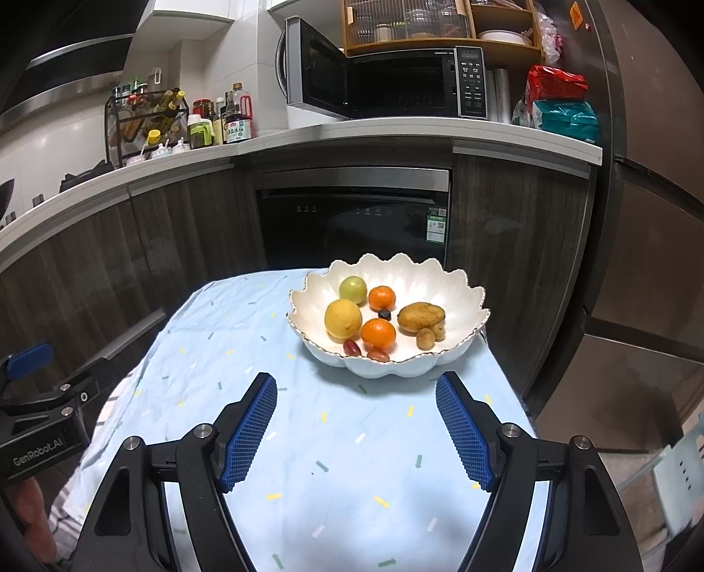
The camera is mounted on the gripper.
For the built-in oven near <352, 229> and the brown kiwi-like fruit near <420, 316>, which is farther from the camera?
built-in oven
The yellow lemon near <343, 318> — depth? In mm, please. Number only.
366
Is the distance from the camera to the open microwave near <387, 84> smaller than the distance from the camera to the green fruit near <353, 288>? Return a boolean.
False
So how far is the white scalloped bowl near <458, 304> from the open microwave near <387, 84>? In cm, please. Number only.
72.4
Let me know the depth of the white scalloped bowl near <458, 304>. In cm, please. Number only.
40.6
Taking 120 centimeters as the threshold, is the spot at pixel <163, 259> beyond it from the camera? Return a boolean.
False
